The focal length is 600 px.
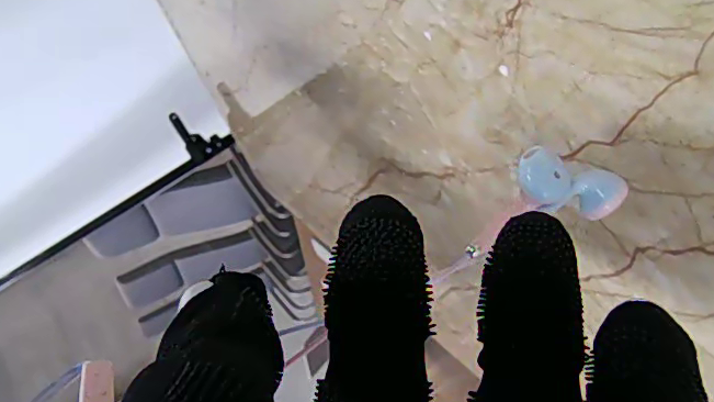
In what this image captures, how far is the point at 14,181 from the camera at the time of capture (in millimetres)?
1460

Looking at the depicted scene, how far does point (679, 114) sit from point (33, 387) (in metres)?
0.913

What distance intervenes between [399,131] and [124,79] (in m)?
1.272

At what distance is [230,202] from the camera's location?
969 millimetres

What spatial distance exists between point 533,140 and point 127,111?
141.9 cm

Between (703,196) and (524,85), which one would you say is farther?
(524,85)

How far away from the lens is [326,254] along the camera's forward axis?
2.815ft

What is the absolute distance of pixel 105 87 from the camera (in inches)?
58.04

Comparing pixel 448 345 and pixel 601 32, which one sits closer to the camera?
pixel 601 32

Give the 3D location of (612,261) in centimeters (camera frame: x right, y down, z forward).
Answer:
(11.4, 2.8, 26.6)

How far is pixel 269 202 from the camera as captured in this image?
0.960 meters

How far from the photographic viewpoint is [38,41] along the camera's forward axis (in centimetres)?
136.2

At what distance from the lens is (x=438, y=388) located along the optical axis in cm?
58.9

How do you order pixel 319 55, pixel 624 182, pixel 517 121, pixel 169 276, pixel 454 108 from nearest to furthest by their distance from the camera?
1. pixel 624 182
2. pixel 517 121
3. pixel 454 108
4. pixel 319 55
5. pixel 169 276

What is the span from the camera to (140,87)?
1.510 meters

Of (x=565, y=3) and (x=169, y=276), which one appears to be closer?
(x=565, y=3)

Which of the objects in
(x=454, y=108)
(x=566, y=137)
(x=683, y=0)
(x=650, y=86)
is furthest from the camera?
(x=454, y=108)

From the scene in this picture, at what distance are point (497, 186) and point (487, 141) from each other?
0.028m

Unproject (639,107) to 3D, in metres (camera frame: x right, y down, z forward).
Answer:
(0.094, -0.031, 0.203)

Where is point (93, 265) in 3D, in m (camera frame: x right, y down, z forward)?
(-0.406, 0.100, 0.923)

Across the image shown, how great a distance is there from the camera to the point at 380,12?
1.047 ft

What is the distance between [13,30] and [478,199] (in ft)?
4.343

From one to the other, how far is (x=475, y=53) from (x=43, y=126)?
1.422m
